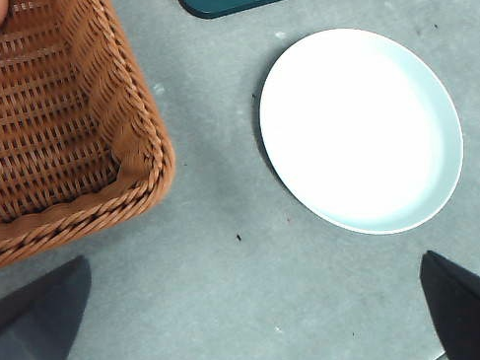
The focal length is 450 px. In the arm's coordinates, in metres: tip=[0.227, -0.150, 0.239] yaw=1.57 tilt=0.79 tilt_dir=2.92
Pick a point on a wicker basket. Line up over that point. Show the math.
Wicker basket: at (54, 148)
Spot straight below the gripper: (196, 321)
Gap right in the picture ≈ -0.109 m
Gap up in the picture ≈ 0.117 m
Picture right, in the arm's axes = (cos(yaw), sin(yaw)) = (cos(1.57), sin(1.57)) = (0.001, 1.000)
Picture up, in the arm's axes = (-sin(yaw), cos(yaw)) = (-1.000, 0.001)
Move = gap right × picture right + gap up × picture up = -0.109 × (0.001, 1.000) + 0.117 × (-1.000, 0.001) = (-0.117, -0.109) m
Goal = tip + move = (0.227, -0.150) + (-0.117, -0.109) = (0.110, -0.259) m
Length of the move = √((-0.117)² + (-0.109)²) = 0.160 m
Already lined up (within 0.02 m)? 0.160 ≥ 0.02, so no
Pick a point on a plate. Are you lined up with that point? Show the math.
Plate: at (363, 135)
Spot straight below the gripper: (196, 321)
Gap right in the picture ≈ 0.138 m
Gap up in the picture ≈ 0.153 m
Picture right, in the arm's axes = (cos(yaw), sin(yaw)) = (cos(1.57), sin(1.57)) = (0.001, 1.000)
Picture up, in the arm's axes = (-sin(yaw), cos(yaw)) = (-1.000, 0.001)
Move = gap right × picture right + gap up × picture up = 0.138 × (0.001, 1.000) + 0.153 × (-1.000, 0.001) = (-0.153, 0.138) m
Goal = tip + move = (0.227, -0.150) + (-0.153, 0.138) = (0.074, -0.012) m
Length of the move = √((-0.153)² + 0.138²) = 0.206 m
Lined up (within 0.02 m)? 0.206 ≥ 0.02, so no
